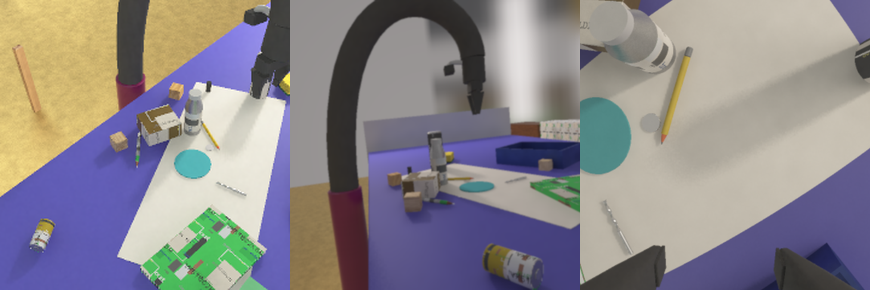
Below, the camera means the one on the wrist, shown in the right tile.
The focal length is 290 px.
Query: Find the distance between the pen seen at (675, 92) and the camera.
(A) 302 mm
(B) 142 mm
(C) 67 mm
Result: A
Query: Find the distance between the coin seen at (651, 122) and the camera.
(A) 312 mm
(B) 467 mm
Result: A
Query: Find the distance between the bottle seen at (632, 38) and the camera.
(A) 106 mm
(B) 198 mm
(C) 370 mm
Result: B
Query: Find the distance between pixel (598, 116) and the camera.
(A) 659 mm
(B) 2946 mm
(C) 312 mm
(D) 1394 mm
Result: C
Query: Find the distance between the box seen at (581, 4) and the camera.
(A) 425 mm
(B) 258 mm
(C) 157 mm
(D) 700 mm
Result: B
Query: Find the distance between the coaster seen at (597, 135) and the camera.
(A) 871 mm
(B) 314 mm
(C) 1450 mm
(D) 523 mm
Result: B
